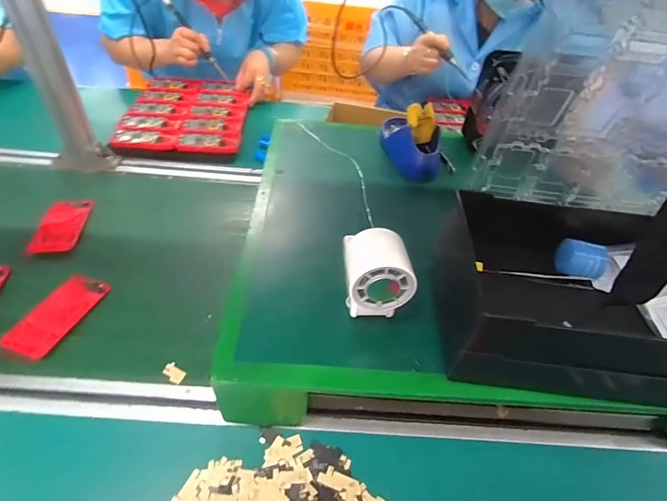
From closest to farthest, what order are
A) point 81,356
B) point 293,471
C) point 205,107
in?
point 293,471, point 81,356, point 205,107

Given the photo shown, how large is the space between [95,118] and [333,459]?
1.007 metres

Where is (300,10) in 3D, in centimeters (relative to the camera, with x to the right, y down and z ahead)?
(-9.0, -64.3, 104.2)

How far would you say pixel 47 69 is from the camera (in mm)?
605

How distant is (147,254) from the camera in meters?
0.581

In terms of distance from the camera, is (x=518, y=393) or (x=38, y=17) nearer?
(x=518, y=393)

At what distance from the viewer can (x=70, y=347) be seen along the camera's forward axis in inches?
18.87

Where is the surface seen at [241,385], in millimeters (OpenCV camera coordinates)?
(-85, 124, 363)

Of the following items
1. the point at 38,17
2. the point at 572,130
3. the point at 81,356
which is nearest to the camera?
the point at 572,130

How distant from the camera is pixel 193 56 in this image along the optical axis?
86.4 cm

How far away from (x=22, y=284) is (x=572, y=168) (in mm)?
688

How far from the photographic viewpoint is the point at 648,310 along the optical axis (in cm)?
36.8

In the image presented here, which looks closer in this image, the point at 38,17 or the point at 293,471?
the point at 293,471

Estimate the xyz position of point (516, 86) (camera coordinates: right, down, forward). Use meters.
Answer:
(0.149, -0.134, 0.322)

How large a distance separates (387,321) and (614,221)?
275mm

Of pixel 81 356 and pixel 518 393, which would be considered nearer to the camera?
pixel 518 393

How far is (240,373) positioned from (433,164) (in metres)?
0.414

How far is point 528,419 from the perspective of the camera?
46.4 centimetres

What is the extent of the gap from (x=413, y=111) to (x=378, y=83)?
54.1 centimetres

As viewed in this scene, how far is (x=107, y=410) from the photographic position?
43.3 cm

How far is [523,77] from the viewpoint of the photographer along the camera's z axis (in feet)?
1.024

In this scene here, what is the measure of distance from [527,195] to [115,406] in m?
0.504

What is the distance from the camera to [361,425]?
454 millimetres
